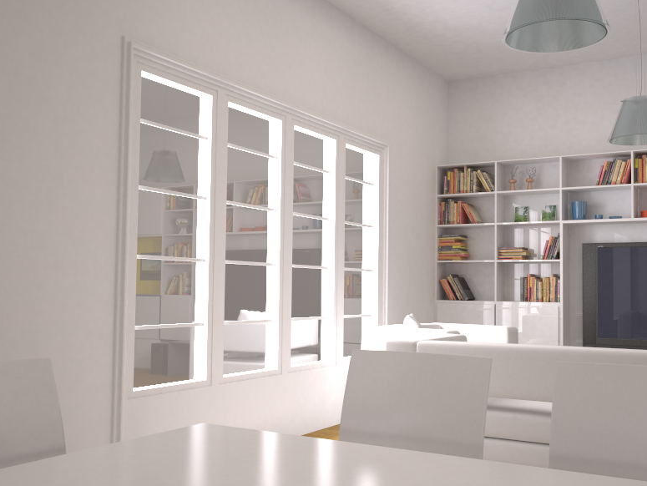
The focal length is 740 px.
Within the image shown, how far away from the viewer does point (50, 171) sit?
3.75 meters

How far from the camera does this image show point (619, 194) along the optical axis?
7.32 metres

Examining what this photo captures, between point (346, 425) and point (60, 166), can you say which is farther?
point (60, 166)

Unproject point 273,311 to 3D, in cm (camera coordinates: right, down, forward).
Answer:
(-37, 50, 546)

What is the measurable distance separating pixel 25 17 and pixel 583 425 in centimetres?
315

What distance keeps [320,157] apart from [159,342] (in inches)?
90.6

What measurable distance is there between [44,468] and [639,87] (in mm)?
7167

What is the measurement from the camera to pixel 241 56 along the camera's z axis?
5.12 metres

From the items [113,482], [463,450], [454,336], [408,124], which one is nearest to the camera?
[113,482]

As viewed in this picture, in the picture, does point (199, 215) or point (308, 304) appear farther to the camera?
point (308, 304)

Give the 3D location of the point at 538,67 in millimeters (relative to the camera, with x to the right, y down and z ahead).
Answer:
(2286, -1864, 7838)

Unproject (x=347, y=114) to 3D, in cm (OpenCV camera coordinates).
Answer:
(21, -110, 639)

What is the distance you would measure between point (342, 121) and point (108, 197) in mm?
2724

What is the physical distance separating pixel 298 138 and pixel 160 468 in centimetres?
437

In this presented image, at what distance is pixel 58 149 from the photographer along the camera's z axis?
3.79 meters

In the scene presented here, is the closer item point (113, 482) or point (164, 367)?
point (113, 482)

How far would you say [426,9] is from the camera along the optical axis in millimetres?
6287

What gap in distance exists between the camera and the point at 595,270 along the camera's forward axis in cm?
732

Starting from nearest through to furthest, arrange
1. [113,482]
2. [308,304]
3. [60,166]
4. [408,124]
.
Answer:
[113,482] < [60,166] < [308,304] < [408,124]

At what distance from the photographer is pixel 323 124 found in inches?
237

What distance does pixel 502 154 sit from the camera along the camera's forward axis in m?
8.06

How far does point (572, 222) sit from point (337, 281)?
263 centimetres

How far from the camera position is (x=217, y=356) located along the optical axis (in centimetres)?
483
